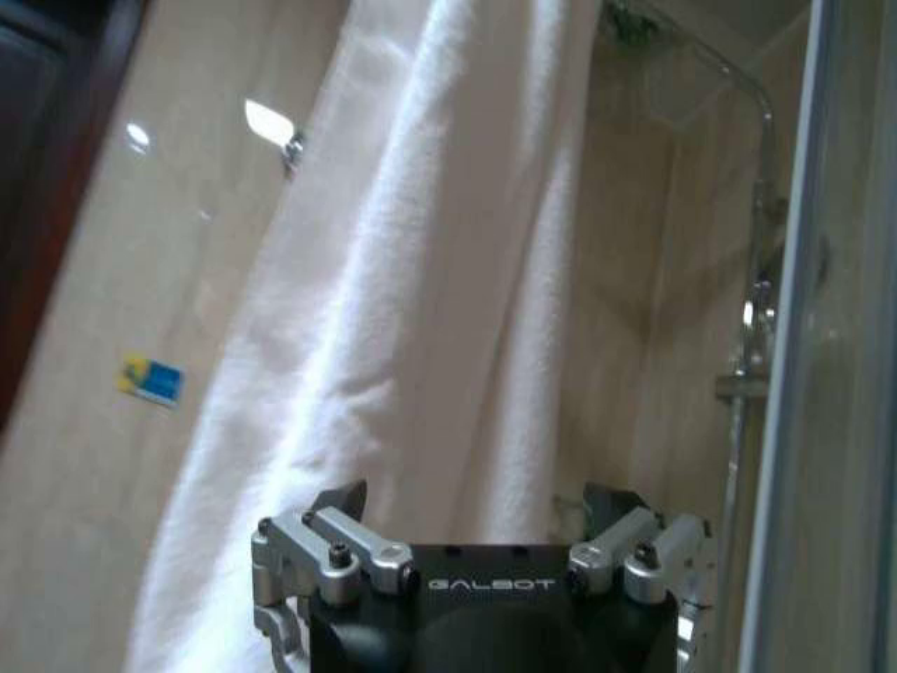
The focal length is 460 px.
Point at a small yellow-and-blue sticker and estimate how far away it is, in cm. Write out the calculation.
Location: (145, 377)
Opposite edges: (121, 370), (179, 389)
Apparent size = √((179 - 121)² + (389 - 370)²) = 61 px
Real size ≈ 11.3 cm
Distance = focal length · real size / apparent size = 460 · 11.3 / 61 = 85.2 cm
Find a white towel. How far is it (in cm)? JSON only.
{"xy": [390, 358], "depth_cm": 25.1}
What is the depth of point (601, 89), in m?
1.203
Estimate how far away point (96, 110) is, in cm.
93.4
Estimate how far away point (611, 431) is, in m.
1.107
